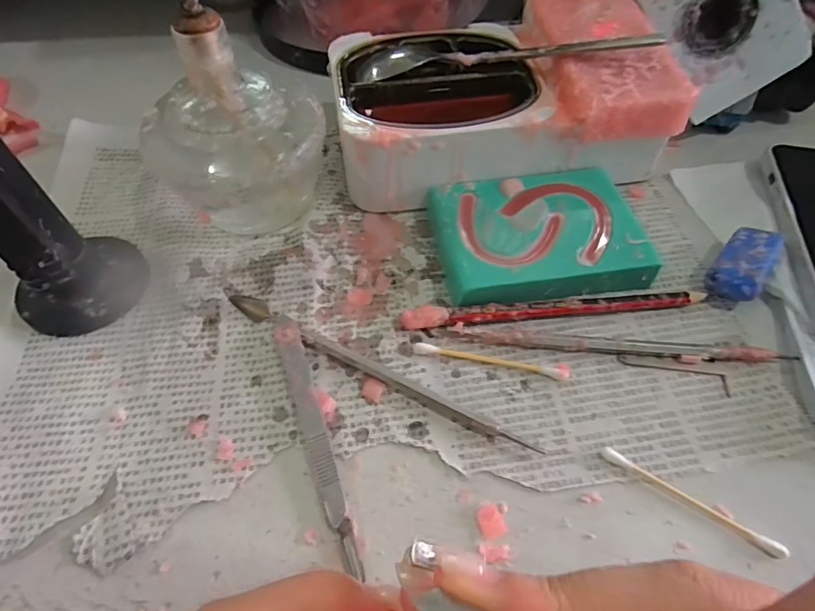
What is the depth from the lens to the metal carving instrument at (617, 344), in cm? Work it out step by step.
Opposite edges: (437, 333), (796, 358)
Real size across the view ~ 17.4 cm
Size in pixels = sqrt((796 - 437)**2 + (358 - 333)**2) = 360 px
Focal length ~ 460 px
Distance = focal length * real size / size in pixels = 460 * 17.4 / 360 = 22.2 cm
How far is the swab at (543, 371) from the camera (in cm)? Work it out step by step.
Opposite edges: (412, 348), (570, 374)
Real size across the view ~ 7.7 cm
Size in pixels = sqrt((570 - 412)**2 + (374 - 348)**2) = 160 px
Distance = focal length * real size / size in pixels = 460 * 7.7 / 160 = 22.1 cm
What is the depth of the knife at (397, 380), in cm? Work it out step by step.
Opposite edges: (229, 296), (540, 453)
Real size across the view ~ 16.4 cm
Size in pixels = sqrt((540 - 229)**2 + (453 - 296)**2) = 348 px
Distance = focal length * real size / size in pixels = 460 * 16.4 / 348 = 21.7 cm
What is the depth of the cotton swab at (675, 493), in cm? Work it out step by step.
Opposite edges: (601, 451), (788, 557)
Real size across the view ~ 8.7 cm
Size in pixels = sqrt((788 - 601)**2 + (557 - 451)**2) = 215 px
Distance = focal length * real size / size in pixels = 460 * 8.7 / 215 = 18.6 cm
